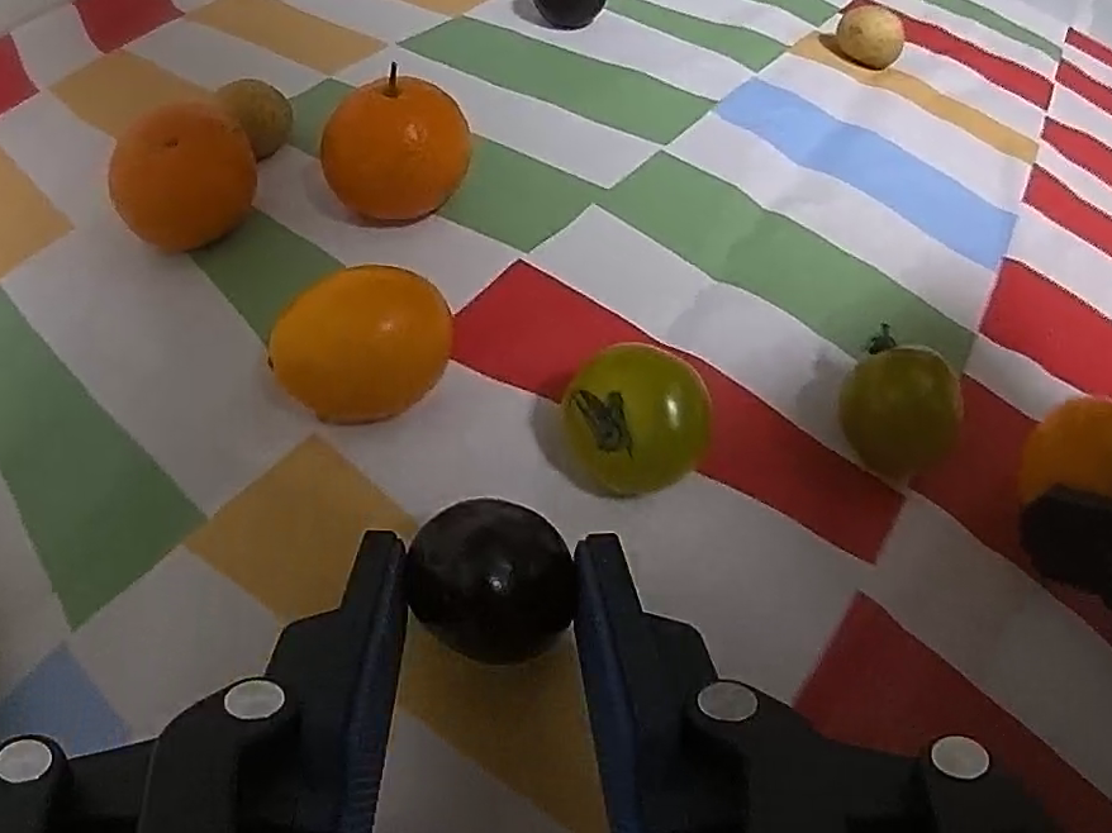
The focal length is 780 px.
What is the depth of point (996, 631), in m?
0.129
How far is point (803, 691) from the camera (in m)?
0.125
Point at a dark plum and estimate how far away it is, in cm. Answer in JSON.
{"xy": [493, 593], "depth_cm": 11.2}
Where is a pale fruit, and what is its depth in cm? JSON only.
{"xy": [866, 34], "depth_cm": 26.8}
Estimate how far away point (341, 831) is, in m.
0.063
